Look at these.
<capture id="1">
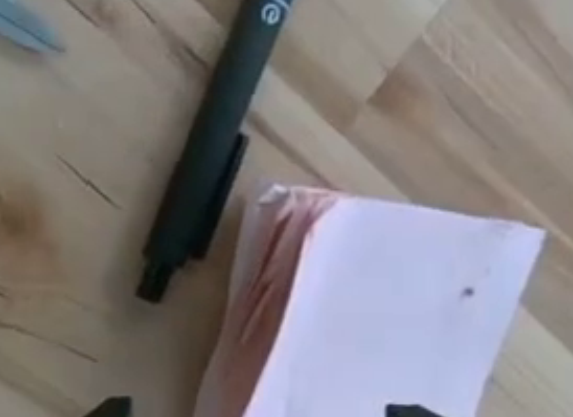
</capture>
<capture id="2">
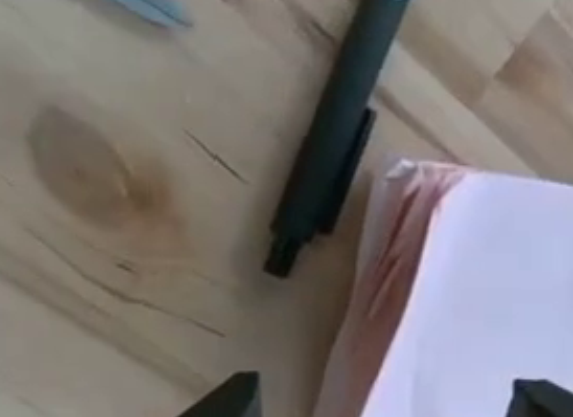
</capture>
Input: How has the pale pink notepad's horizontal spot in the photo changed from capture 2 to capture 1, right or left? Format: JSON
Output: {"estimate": "left"}
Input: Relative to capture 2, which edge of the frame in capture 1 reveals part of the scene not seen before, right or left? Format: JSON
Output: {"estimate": "right"}
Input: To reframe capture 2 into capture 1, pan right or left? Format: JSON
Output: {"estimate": "right"}
